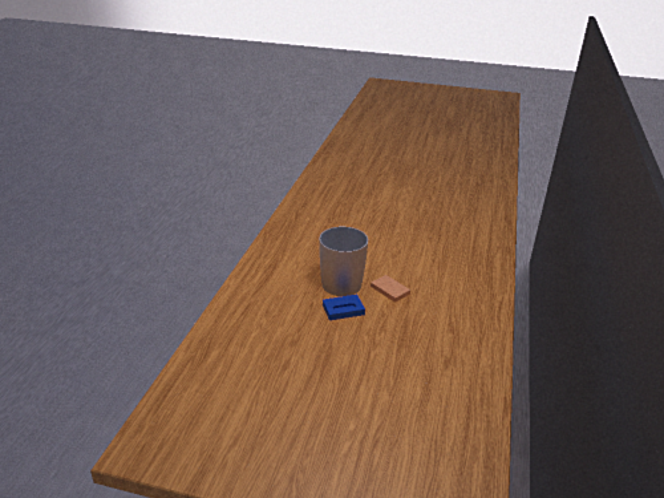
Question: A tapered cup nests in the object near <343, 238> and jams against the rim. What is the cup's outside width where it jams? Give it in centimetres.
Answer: 9 centimetres

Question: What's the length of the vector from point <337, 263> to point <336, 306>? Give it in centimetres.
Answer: 8 centimetres

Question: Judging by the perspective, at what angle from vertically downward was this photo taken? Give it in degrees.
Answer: 58 degrees

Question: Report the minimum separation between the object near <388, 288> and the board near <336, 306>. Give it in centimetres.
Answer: 5 centimetres

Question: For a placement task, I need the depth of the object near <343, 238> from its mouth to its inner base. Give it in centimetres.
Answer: 10 centimetres

